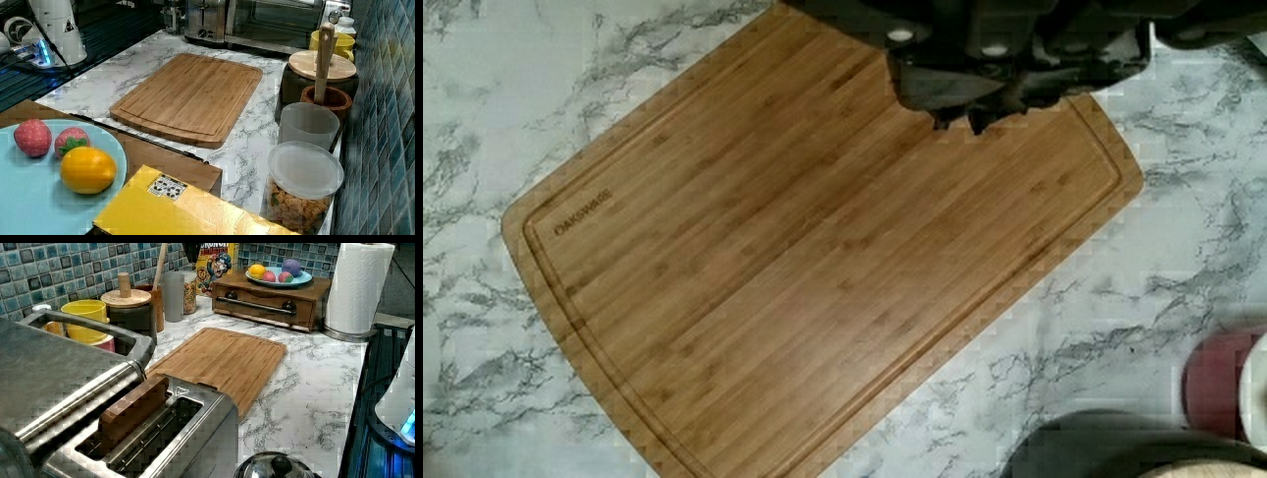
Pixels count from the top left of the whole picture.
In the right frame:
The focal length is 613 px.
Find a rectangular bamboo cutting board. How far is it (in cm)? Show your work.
Pixel: (821, 260)
Edges: (695, 66), (940, 368)
Size in the image = sqrt((940 - 695)**2 + (368 - 66)**2) = 389 px
True size ~ 29.4 cm
Depth = focal length * true size / size in the image = 613 * 29.4 / 389 = 46.3 cm
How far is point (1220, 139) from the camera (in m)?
0.483
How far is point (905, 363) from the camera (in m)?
0.440
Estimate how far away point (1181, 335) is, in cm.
45.6
